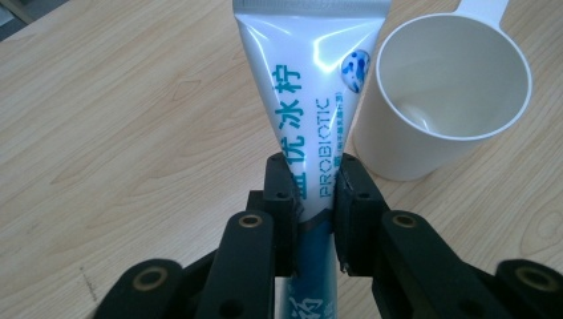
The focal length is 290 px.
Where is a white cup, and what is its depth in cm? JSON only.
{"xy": [446, 97], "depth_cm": 21.0}
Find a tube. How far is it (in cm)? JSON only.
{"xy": [307, 37], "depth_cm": 7.6}
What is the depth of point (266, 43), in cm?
7.7
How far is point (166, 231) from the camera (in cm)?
22.9
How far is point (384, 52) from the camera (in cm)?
16.3
